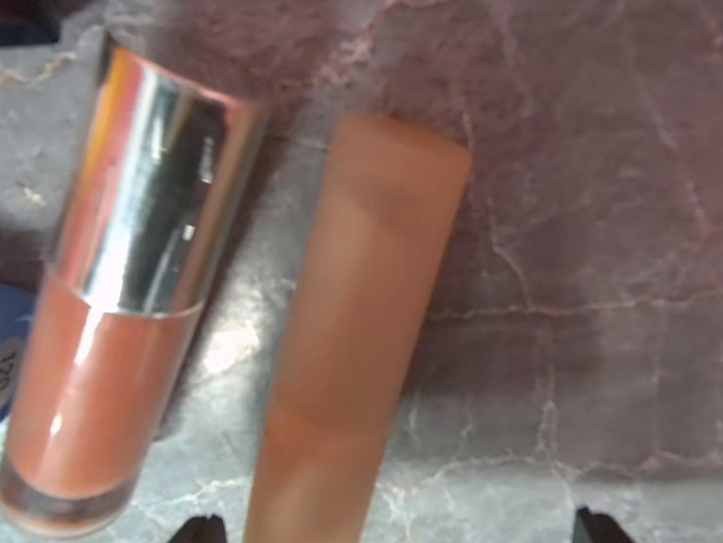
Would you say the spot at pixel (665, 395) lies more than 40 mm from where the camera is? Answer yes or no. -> Yes
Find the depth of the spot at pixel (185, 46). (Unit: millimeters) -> ~87 mm
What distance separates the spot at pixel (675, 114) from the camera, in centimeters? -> ~8.3 cm
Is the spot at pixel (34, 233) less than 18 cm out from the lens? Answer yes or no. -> Yes
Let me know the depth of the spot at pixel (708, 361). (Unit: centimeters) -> ~9.7 cm
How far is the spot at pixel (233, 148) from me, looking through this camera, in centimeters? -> ~7.5 cm
